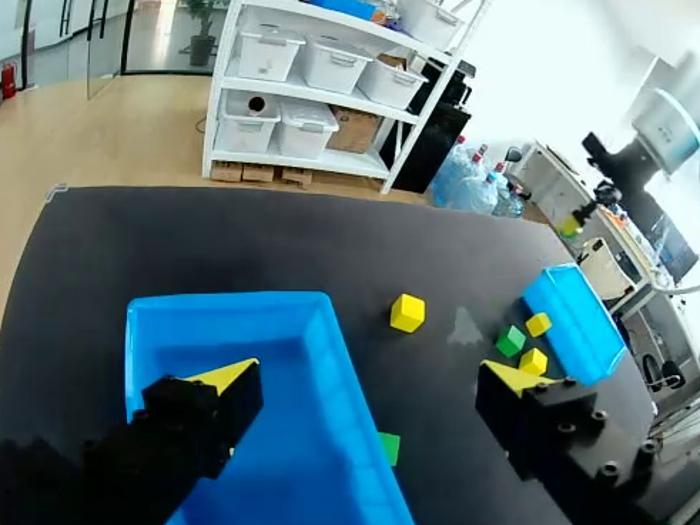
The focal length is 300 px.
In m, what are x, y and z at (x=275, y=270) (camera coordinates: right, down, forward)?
(-0.086, 0.009, 0.342)

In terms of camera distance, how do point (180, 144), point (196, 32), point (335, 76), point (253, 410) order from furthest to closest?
point (196, 32)
point (180, 144)
point (335, 76)
point (253, 410)

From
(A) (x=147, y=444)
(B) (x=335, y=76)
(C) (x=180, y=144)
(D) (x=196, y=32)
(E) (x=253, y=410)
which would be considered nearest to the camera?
(A) (x=147, y=444)

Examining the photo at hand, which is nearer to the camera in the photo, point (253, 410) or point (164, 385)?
point (164, 385)

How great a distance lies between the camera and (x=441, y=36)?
1134mm

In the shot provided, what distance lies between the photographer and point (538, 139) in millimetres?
2471

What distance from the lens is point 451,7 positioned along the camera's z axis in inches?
51.50

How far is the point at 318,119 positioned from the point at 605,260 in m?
1.980

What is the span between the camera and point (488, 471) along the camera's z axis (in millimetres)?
253

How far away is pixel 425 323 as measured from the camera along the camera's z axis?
0.368 m

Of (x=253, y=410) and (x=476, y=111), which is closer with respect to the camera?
(x=253, y=410)

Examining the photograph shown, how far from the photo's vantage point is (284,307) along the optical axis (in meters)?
0.244

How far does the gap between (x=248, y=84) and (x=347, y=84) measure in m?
0.478

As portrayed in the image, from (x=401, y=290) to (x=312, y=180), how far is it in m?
1.421

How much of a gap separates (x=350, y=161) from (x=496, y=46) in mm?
1572

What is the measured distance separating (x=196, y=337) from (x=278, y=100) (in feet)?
4.949

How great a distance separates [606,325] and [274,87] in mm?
1466

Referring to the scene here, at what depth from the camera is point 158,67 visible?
199.4 centimetres

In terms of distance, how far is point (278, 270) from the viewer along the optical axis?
343mm

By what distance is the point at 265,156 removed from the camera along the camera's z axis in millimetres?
1448

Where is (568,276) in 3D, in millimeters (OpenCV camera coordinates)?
(465, 32, 520)

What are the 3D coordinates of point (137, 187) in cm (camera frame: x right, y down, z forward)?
(-30.2, -10.2, 33.7)

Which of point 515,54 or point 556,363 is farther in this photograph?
point 515,54
